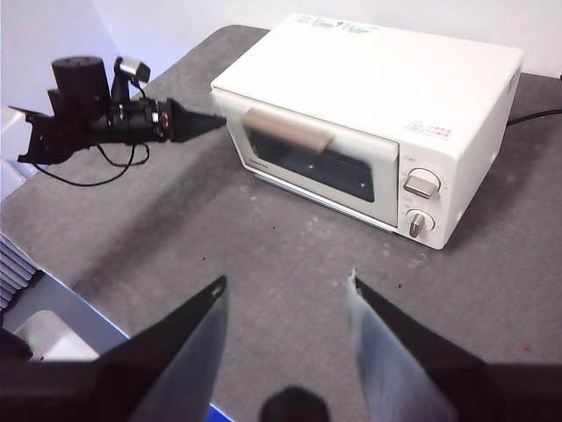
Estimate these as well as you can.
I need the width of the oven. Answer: I'd estimate 270 millimeters.
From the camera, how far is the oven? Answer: I'd estimate 489 millimeters.
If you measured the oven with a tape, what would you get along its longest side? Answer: Maybe 401 millimeters.
